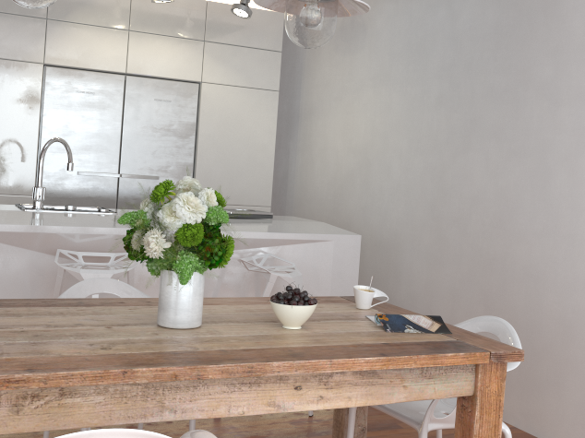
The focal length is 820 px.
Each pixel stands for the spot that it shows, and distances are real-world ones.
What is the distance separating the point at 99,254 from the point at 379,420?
161 cm

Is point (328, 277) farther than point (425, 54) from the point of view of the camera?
No

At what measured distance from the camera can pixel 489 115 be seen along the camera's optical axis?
14.4 ft

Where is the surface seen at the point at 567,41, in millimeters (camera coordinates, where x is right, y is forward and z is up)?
(1328, 3845, 853)

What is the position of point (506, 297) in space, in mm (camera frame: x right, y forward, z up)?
(1110, 4221, -407)

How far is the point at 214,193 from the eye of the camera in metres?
2.45

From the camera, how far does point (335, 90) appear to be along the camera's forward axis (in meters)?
6.10

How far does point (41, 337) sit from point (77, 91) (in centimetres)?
390

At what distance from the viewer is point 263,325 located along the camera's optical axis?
2.54 metres

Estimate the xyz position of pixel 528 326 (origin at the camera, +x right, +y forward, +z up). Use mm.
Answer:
(1177, 4056, -539)

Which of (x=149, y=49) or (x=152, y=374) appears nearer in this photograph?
(x=152, y=374)

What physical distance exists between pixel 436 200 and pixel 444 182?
129mm

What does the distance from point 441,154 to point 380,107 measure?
823 mm

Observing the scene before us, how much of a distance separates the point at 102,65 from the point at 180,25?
653 millimetres

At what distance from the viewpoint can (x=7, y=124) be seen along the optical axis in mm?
5645

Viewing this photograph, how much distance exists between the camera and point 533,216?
404 centimetres

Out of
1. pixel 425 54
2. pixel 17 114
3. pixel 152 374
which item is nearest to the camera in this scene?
pixel 152 374

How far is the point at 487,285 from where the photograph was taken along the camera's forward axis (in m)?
4.36

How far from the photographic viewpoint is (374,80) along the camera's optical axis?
556cm

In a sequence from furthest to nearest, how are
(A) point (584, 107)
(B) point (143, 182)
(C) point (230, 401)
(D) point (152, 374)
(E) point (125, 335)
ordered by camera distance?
(B) point (143, 182), (A) point (584, 107), (E) point (125, 335), (C) point (230, 401), (D) point (152, 374)

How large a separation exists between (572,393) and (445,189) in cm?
145

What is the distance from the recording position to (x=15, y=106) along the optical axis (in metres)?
5.65

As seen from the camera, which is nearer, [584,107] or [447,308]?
[584,107]
